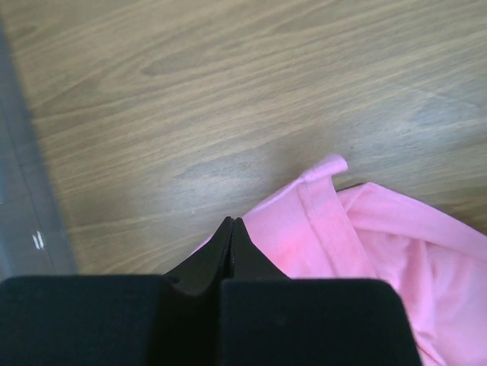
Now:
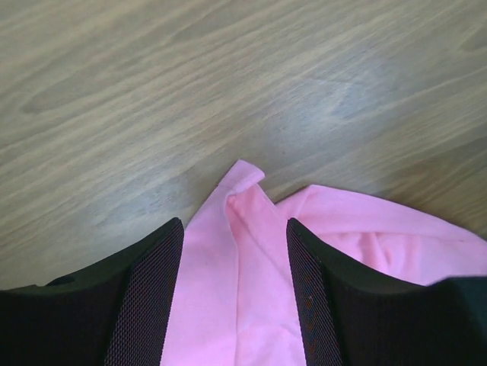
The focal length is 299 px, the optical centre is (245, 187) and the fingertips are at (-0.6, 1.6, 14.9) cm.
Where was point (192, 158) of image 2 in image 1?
[267, 136]
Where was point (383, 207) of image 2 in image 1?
[442, 221]
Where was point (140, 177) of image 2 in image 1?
[220, 143]
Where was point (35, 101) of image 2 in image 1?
[153, 65]
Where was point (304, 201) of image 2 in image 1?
[358, 196]
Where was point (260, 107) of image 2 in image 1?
[339, 102]
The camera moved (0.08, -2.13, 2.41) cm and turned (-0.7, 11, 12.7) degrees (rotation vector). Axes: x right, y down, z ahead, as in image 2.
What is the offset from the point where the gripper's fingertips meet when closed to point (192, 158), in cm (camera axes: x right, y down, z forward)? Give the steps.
Match in image 1: (267, 136)
Lens distortion: small
Corrected for the turn = (267, 136) rotated by (0.7, -11, -12.7) degrees = (198, 135)
Disparity in y = 135 − 158 = -23 px
Pixels from centre = 135 − 187 = -52 px
Depth = (focal length × move down − pixels from centre × move ahead) / disparity = (299 × (-2.13) − (-52) × 2.41) / (-23) = (-636.87 − (-125.32)) / (-23) = -511.55 / (-23) = 22.2 cm
Right of the camera = (x − centre x) × depth / focal length = (192 − 245) × 22.2 / 299 = -3.9 cm
Down from the camera = (y − centre y) × depth / focal length = (158 − 187) × 22.2 / 299 = -2.2 cm
From the fingertips = (right, down, depth) − fingertips = (-3.9, -2.2, 22.2) − (-0.6, 1.6, 14.9) = (-3.3, -3.8, 7.3) cm
Would the fingertips close on that exact spot? no
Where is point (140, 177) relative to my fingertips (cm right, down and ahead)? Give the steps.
Match in image 1: (220, 143)
Lens distortion: small
Corrected for the turn = (220, 143) rotated by (0.7, -11, -12.7) degrees = (151, 151)
Disparity in y = 151 − 177 = -26 px
Pixels from centre = 151 − 187 = -36 px
Depth = (focal length × move down − pixels from centre × move ahead) / disparity = (299 × (-2.13) − (-36) × 2.41) / (-26) = (-636.87 − (-86.76)) / (-26) = -550.11 / (-26) = 21.2 cm
Right of the camera = (x − centre x) × depth / focal length = (140 − 245) × 21.2 / 299 = -7.4 cm
Down from the camera = (y − centre y) × depth / focal length = (177 − 187) × 21.2 / 299 = -0.7 cm
From the fingertips = (right, down, depth) − fingertips = (-7.4, -0.7, 21.2) − (-0.6, 1.6, 14.9) = (-6.8, -2.3, 6.3) cm
Would the fingertips close on that exact spot? no
